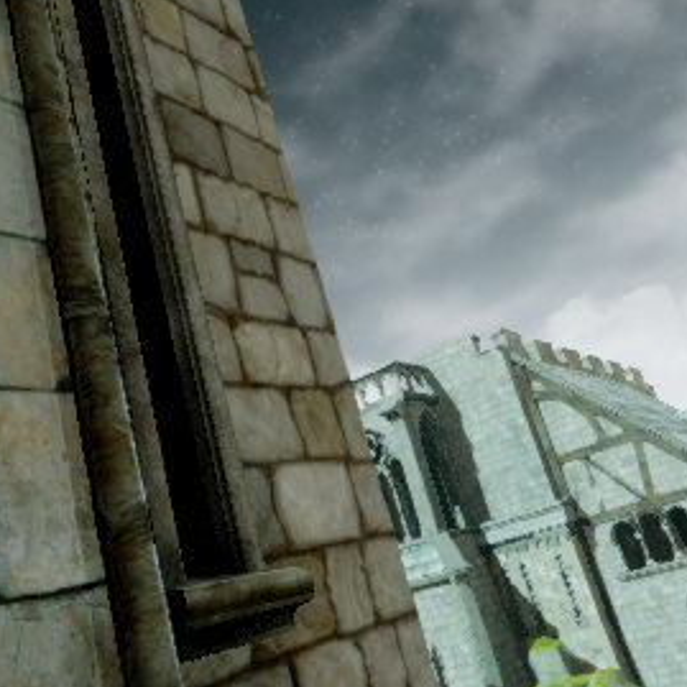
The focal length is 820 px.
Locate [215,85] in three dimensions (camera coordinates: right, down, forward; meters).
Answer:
(-0.51, -1.02, 3.15)

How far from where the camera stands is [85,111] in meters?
2.41

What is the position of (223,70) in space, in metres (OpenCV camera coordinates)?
(-0.49, -1.12, 3.24)

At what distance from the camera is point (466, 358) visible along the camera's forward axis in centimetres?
3324

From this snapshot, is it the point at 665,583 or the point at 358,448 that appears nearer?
the point at 358,448

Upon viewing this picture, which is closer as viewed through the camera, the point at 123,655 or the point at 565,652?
the point at 123,655

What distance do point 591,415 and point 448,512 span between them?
887cm

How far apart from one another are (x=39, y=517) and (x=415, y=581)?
96.3ft

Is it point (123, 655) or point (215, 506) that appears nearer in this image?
point (123, 655)

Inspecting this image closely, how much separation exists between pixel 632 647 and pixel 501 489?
6754 mm

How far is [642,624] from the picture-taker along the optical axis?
29374 millimetres

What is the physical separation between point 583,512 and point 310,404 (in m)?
29.9

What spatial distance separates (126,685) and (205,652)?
0.72 metres

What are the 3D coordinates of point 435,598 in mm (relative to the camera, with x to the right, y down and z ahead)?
(3102, 8768, 29076)

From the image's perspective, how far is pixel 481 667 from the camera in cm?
2753

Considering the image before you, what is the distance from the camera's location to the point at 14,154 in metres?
1.49

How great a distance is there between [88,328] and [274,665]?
3.91 feet

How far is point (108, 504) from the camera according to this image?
4.39 ft

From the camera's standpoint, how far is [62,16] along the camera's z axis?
2499mm

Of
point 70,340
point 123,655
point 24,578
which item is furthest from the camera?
point 70,340

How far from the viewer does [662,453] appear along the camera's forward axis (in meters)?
29.5

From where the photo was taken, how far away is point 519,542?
30.9m

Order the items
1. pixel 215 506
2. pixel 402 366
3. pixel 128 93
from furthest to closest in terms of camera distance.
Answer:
pixel 402 366 → pixel 128 93 → pixel 215 506
